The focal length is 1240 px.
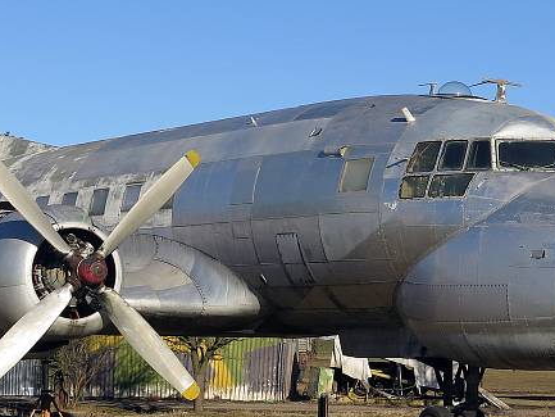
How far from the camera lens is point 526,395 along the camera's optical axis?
158 ft

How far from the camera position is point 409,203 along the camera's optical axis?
15968 mm

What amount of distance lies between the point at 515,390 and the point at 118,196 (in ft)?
121

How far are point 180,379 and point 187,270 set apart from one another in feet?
7.49

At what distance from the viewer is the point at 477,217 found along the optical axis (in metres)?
15.4

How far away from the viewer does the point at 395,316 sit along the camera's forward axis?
56.2ft

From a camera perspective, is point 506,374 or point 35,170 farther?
point 506,374

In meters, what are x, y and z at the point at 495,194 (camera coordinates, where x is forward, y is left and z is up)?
(15.49, -2.74, 0.18)

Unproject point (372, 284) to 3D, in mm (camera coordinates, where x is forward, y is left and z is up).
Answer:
(16617, -1277, -1018)

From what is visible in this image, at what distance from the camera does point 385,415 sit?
3218 cm

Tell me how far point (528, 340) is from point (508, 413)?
752 inches

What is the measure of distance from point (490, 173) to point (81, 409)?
2038 cm

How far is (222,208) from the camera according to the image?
18.3 meters

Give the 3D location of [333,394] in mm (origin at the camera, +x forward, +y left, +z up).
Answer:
(42541, -1945, -6413)

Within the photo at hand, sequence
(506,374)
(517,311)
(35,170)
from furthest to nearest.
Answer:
1. (506,374)
2. (35,170)
3. (517,311)

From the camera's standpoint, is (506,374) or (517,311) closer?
(517,311)

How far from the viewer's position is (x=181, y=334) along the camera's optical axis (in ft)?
61.8

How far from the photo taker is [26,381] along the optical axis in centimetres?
4223

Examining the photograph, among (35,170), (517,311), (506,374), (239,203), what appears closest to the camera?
(517,311)

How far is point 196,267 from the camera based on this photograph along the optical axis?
60.1 feet

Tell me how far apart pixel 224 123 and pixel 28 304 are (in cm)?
541

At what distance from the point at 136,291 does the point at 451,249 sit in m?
4.78

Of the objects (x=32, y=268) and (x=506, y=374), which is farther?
(x=506, y=374)
